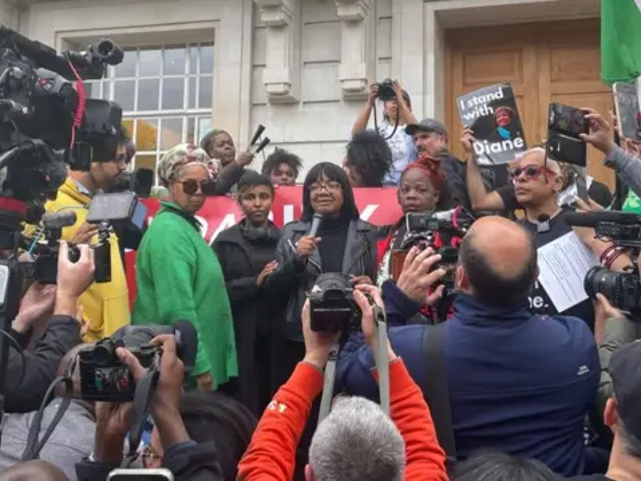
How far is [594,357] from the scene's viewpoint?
102 inches

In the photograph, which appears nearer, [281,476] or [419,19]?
[281,476]

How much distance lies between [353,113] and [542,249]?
5128 mm

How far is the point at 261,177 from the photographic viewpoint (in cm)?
487

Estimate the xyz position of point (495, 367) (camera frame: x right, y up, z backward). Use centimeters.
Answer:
(50, -36, -247)

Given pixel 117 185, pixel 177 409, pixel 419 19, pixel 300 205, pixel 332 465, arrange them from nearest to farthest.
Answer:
pixel 332 465
pixel 177 409
pixel 117 185
pixel 300 205
pixel 419 19

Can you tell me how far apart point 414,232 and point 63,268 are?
4.88 ft

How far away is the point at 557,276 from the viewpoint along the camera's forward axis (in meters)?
3.53

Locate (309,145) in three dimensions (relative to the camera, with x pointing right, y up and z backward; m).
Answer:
(-0.11, 0.95, -8.63)

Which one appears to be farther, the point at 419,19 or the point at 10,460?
the point at 419,19

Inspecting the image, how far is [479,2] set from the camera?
333 inches

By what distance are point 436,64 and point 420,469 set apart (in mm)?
7004

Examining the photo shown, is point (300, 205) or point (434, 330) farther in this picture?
point (300, 205)

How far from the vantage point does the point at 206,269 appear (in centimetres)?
419

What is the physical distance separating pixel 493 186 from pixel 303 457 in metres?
2.75

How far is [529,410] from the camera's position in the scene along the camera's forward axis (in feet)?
8.07

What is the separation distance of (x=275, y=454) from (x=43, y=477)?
579 mm

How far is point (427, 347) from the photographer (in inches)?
98.3

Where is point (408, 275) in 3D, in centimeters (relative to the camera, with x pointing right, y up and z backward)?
(29, -11, -282)

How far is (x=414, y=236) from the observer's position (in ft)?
11.5

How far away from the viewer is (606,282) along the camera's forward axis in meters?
2.91

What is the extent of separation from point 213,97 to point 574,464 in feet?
23.5

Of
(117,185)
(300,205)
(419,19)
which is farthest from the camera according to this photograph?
(419,19)
